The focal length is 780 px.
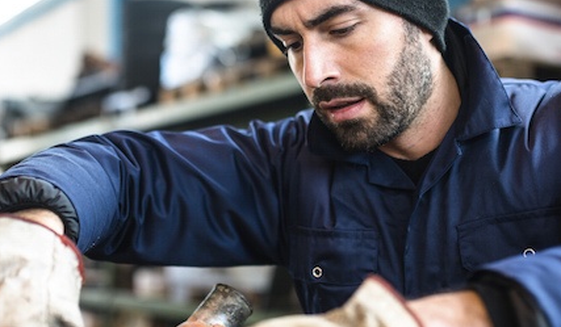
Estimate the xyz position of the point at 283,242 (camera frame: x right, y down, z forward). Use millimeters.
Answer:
(7, 205, 2046)

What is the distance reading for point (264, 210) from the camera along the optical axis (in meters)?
2.00

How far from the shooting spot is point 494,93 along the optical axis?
170 cm

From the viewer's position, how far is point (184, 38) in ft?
15.0

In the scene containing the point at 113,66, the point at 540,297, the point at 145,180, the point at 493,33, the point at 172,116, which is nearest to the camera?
the point at 540,297

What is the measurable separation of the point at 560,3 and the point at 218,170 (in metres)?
1.93

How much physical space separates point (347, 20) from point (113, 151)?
0.63 m

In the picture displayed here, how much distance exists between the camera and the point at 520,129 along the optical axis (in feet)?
5.52

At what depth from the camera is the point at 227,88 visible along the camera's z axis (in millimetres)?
4167

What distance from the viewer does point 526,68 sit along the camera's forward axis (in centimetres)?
295

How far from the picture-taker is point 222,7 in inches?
193

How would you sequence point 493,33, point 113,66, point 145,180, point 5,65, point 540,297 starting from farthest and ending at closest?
point 5,65
point 113,66
point 493,33
point 145,180
point 540,297

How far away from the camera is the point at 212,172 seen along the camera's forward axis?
1.97m

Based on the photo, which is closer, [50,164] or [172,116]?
[50,164]

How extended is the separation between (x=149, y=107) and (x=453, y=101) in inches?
132

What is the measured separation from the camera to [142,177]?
191cm

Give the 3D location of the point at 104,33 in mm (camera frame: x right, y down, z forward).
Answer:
(-1874, -1387, 8406)

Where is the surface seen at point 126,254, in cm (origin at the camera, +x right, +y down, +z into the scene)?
(-38, 22, 195)

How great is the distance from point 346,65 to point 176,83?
3060mm

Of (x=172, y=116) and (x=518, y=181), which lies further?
(x=172, y=116)

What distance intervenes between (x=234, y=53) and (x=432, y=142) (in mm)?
2554

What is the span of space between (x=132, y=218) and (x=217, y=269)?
273 centimetres

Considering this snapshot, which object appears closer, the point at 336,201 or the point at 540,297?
the point at 540,297
